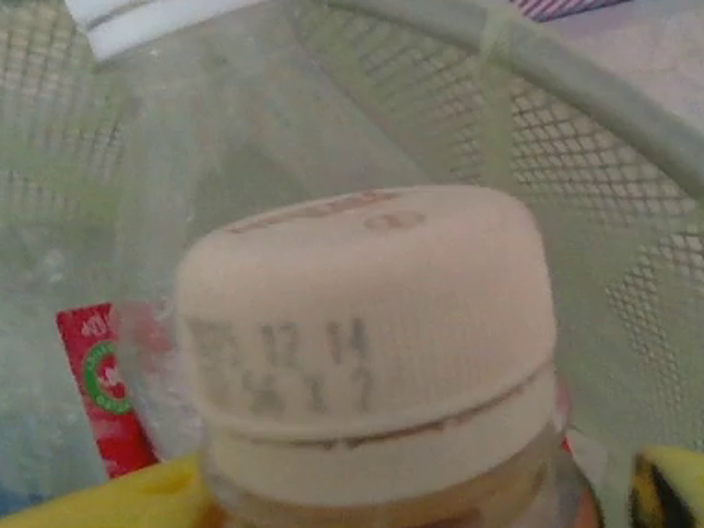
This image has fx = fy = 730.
### At what distance from the camera does the beige cap at <369, 319> appear in centimetres? Digits only.
6

### farther from camera: the spot at pixel <527, 386> than the spot at pixel <39, 49>?
nope

### delta depth the spot at pixel <245, 136> vs the spot at pixel <658, 523> in centimetres? Digits only.
2

### Give me the direct distance from the beige cap at <369, 319> to the spot at pixel <34, 25>. (Unit: centimetres) Digits only.
11

### Roughly how far is the spot at pixel <39, 49> from the spot at pixel <245, 136> in the actual scene in centimetres? Digits only.
6

### How much distance separates the camera from the spot at pixel <34, 25> in centimetres? Digits only.
14

### Is it the spot at pixel <541, 297> or the spot at pixel <612, 204> that's farther from the camera?
spot at pixel <612, 204>

### Distance between the spot at pixel <527, 386> and the spot at pixel <612, 204> please
(Unit: centimetres) Digits only.
7

